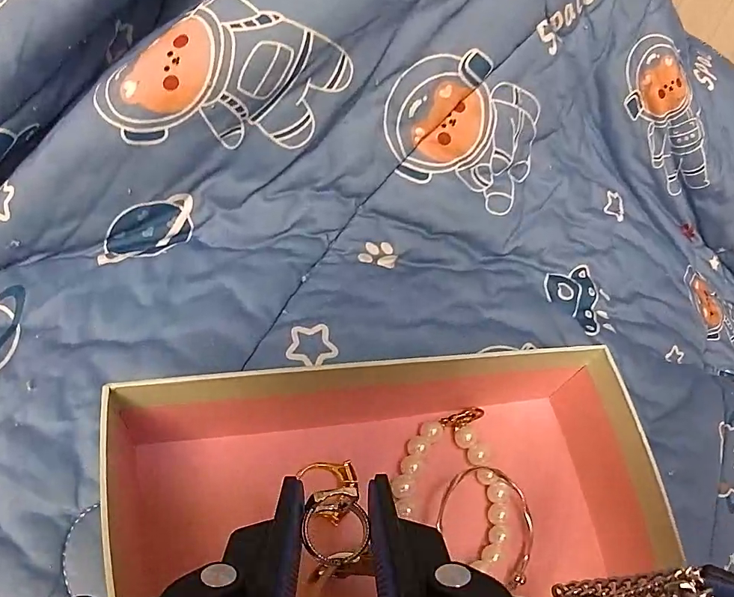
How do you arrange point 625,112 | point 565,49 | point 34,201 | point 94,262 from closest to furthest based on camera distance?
1. point 34,201
2. point 94,262
3. point 565,49
4. point 625,112

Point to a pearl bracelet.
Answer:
[419,458]

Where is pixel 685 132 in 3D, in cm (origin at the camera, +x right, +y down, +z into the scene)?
(25.6, -14.5, 28.9)

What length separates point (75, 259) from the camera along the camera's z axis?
191mm

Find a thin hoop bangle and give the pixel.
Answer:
(520, 502)

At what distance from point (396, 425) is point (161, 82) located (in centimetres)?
17.9

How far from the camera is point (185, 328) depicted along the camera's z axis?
188 mm

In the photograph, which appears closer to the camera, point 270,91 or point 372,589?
point 372,589

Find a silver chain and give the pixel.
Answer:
[617,589]

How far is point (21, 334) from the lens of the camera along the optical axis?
6.27 inches

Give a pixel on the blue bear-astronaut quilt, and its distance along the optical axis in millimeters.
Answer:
(265, 225), 229 millimeters

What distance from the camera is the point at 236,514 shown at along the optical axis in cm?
14.8

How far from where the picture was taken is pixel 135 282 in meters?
0.193

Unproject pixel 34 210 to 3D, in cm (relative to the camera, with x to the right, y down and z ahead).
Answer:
(-15.2, -4.8, 17.1)

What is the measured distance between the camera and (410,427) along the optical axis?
187 millimetres

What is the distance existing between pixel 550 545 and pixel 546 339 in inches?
4.50

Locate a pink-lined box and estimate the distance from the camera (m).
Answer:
[625,420], 0.170 m

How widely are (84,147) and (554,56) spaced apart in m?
0.263

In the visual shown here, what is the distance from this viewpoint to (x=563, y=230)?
0.952 feet

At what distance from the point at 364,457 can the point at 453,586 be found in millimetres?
108

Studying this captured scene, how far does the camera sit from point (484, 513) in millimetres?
171

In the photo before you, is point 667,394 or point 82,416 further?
point 667,394

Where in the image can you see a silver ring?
(333, 529)
